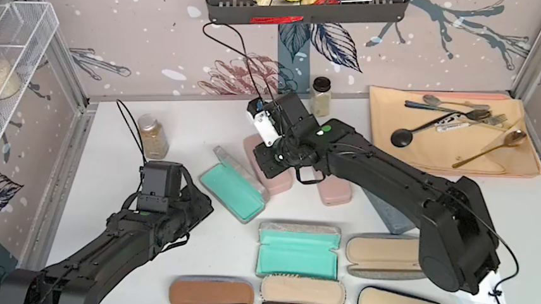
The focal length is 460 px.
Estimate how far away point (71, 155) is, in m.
1.142
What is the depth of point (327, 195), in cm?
101.2
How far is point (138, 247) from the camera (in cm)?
61.9
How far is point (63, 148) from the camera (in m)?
1.191
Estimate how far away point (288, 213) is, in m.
1.038
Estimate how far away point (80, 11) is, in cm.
108.9
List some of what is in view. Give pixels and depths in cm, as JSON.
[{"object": "brown case with sunglasses", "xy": [202, 301], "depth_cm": 86.7}, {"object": "small jar at back", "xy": [322, 105], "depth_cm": 115.1}, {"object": "iridescent cutlery piece", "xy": [428, 107], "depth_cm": 120.5}, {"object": "white patterned cutlery handle", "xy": [453, 122], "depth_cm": 115.9}, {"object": "patterned case with sunglasses", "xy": [302, 301], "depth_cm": 86.6}, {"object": "black ladle spoon", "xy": [401, 137], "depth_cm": 113.6}]
